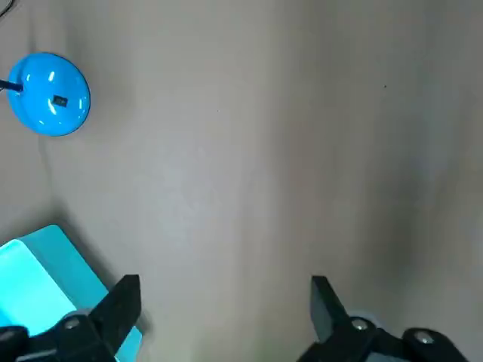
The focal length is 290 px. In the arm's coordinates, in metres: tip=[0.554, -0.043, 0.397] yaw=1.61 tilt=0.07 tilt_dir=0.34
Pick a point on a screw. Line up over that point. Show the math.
Screw: at (421, 335)
Going straight down, the gripper lands at: (237, 171)
Error right in the picture ~ 0.064 m
Error up in the picture ~ 0.016 m (as if seen from straight overhead; perspective puts the point's pixel below the landing spot)
Picture right, in the arm's axes = (cos(yaw), sin(yaw)) = (cos(1.61), sin(1.61)) = (-0.039, 0.999)
Picture up, in the arm's axes = (-sin(yaw), cos(yaw)) = (-0.999, -0.039)
Move = error right * picture right + error up * picture up = 0.064 * (-0.039, 0.999) + 0.016 * (-0.999, -0.039) = (-0.018, 0.063) m
Target = tip + move = (0.554, -0.043) + (-0.018, 0.063) = (0.536, 0.020) m
Length of the move = sqrt((-0.018)**2 + 0.063**2) = 0.066 m
Lined up before the move (within 0.02 m)? 0.066 >= 0.02, so no
